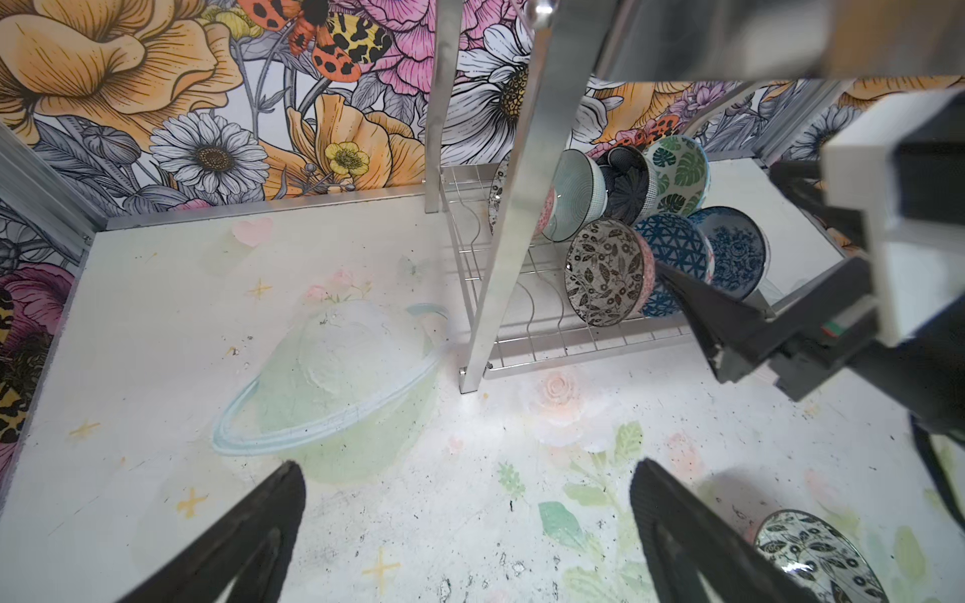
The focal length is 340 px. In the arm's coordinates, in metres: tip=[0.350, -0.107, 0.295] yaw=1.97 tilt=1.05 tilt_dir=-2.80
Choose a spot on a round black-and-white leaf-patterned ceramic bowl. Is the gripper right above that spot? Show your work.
Round black-and-white leaf-patterned ceramic bowl: pixel (611, 269)
Where the gripper would land: (441, 519)
Offset right in the picture ≈ 0.204 m
Offset up in the picture ≈ 0.247 m
Picture right, in the arm's axes = (cos(yaw), sin(yaw)) = (cos(1.97), sin(1.97)) = (-0.389, 0.921)
Picture up, in the arm's axes = (-sin(yaw), cos(yaw)) = (-0.921, -0.389)
Move = offset right × picture right + offset up × picture up = 0.204 × (-0.389, 0.921) + 0.247 × (-0.921, -0.389) = (-0.307, 0.092) m
New position = tip + move = (0.350, -0.107) + (-0.307, 0.092) = (0.043, -0.015) m
Distance to move = √((-0.307)² + 0.092²) = 0.320 m
Lined up (within 0.02 m)? 0.320 ≥ 0.02, so no
